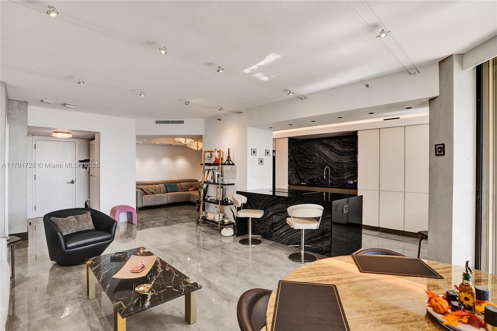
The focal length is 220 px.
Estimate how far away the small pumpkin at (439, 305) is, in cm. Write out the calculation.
Endpoints: (429, 305), (448, 305)
Real size ≈ 8.4 cm
Size in the image = 448 - 429 = 19 px
Depth = focal length * real size / size in the image = 220 * 8.4 / 19 = 97.3 cm
